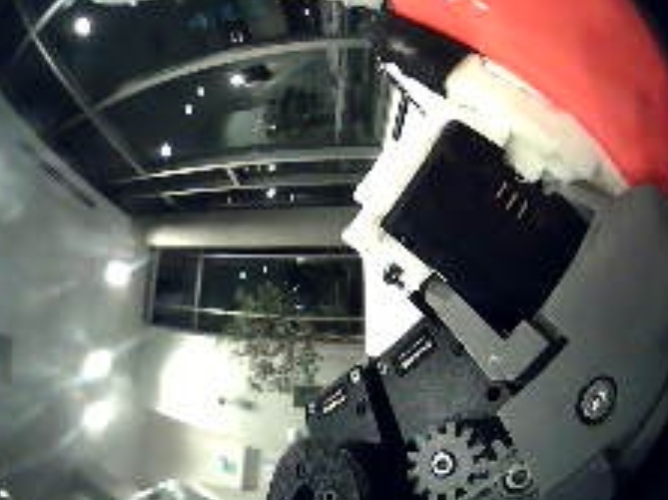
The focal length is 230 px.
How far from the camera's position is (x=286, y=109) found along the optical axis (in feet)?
10.723

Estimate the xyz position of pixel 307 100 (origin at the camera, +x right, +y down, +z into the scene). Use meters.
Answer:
(-0.370, -2.425, 3.208)

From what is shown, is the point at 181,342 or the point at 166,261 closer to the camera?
the point at 181,342

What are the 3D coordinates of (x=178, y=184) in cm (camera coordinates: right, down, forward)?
(-226.7, -94.8, 275.6)

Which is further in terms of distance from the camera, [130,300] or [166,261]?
[166,261]

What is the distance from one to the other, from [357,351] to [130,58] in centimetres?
581.3

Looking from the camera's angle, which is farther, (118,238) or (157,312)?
(157,312)

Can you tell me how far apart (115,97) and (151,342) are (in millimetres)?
3991

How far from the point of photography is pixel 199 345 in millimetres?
3271

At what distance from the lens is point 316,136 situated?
3612mm

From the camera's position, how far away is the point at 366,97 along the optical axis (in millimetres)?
2938

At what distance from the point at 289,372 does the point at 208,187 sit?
2.623 m

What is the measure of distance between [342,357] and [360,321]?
0.729 metres

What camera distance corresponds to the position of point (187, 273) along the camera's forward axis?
401.5 centimetres

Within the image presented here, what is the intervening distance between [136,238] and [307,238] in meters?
3.068

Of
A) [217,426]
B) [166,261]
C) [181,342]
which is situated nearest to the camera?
[217,426]

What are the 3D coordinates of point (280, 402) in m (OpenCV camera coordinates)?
(-0.718, 2.299, 2.980)

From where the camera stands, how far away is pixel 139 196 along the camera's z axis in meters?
2.741

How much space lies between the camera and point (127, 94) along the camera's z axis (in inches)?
50.65

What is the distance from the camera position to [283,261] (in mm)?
4227

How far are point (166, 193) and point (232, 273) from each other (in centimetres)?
196.5

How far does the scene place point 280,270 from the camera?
4.156 m

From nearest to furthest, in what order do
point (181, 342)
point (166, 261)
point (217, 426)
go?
point (217, 426)
point (181, 342)
point (166, 261)
